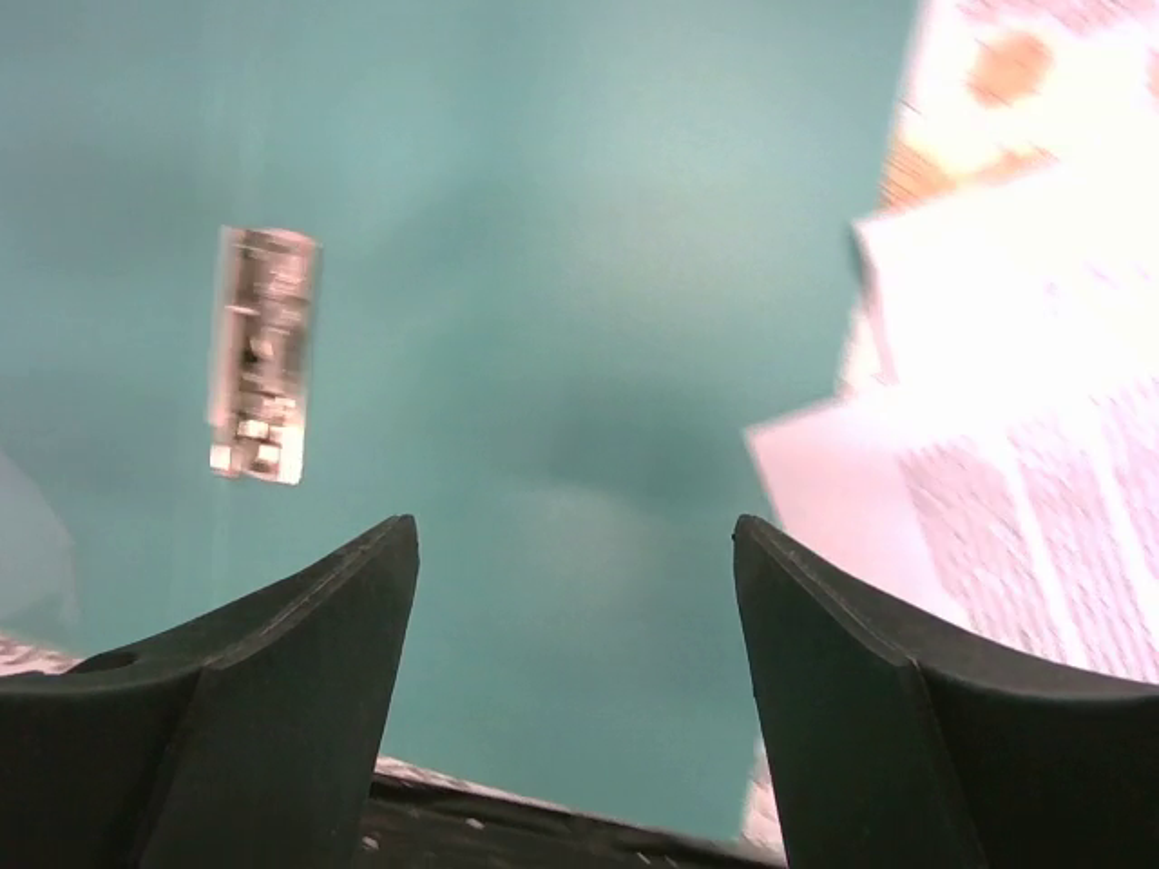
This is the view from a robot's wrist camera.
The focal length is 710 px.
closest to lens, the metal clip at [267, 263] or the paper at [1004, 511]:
paper
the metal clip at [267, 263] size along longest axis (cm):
9.9
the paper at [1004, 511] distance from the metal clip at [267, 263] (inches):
11.2
